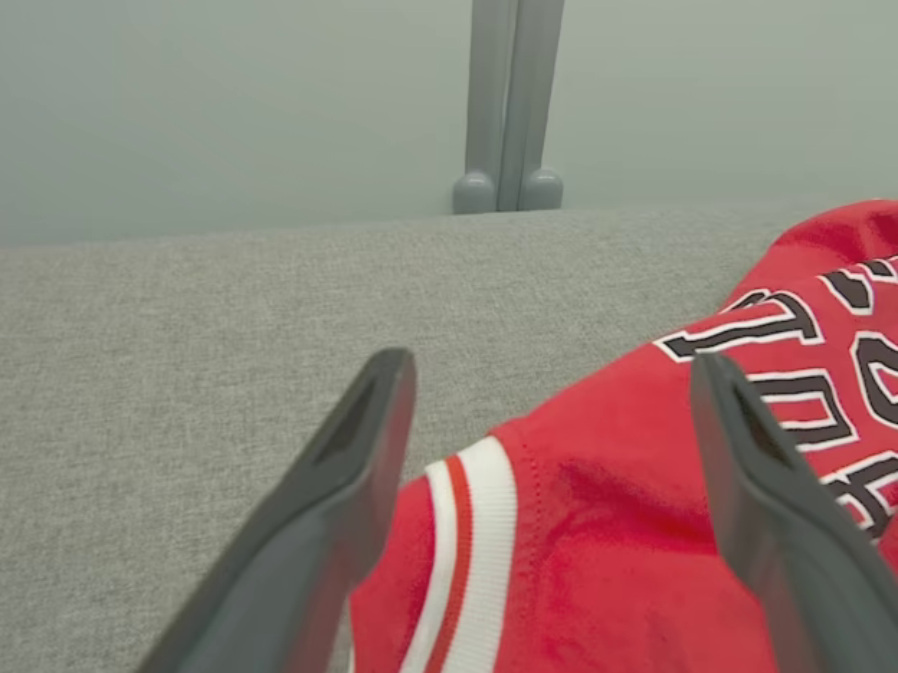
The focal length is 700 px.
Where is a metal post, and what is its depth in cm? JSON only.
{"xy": [497, 15], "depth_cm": 57.0}
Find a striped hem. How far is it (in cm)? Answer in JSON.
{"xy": [459, 644], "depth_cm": 13.5}
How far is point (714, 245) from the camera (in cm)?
34.9
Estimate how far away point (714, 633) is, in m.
0.146
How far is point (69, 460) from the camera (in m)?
0.205
